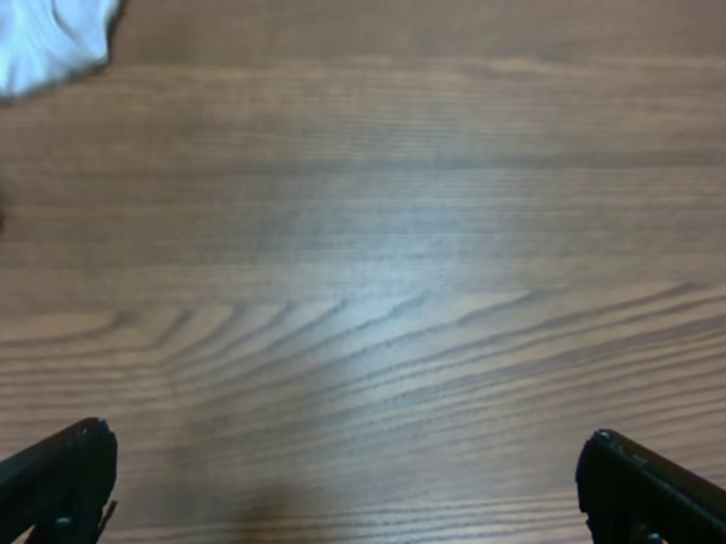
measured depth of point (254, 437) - 28.0cm.
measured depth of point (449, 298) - 30.6cm.
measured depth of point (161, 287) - 29.1cm.
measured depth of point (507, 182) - 32.4cm.
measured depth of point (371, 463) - 28.4cm.
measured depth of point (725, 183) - 33.8cm.
